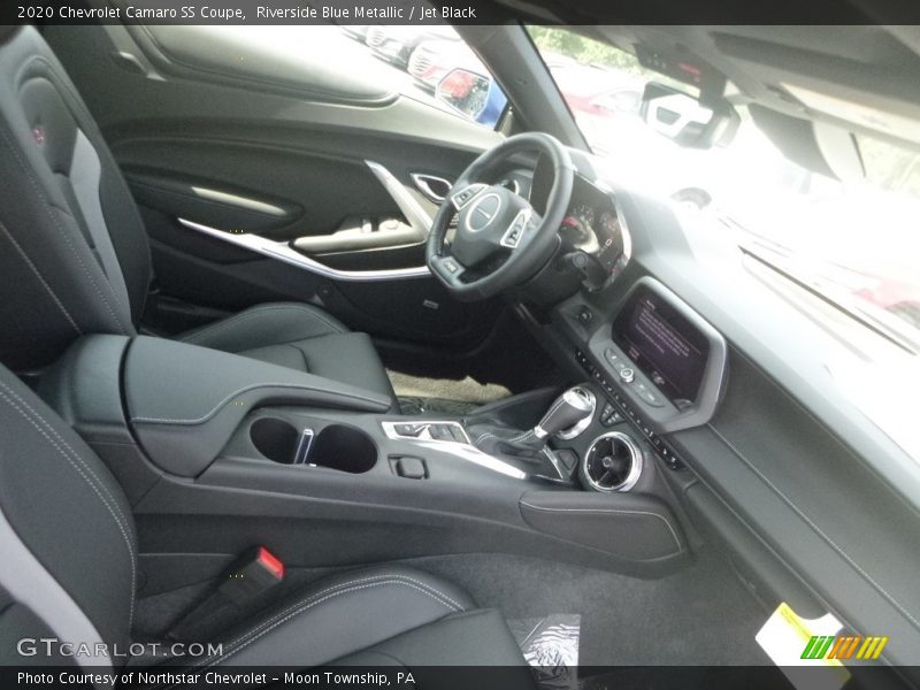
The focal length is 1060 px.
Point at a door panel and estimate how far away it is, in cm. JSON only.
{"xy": [281, 182], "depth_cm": 198.4}
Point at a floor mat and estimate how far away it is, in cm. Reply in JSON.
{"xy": [443, 393], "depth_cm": 215.2}
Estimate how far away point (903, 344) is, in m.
1.365
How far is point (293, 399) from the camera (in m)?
1.433
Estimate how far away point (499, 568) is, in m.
1.490
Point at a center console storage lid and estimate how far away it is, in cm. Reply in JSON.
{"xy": [214, 398], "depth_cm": 133.0}
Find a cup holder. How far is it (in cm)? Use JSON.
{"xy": [320, 449], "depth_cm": 144.2}
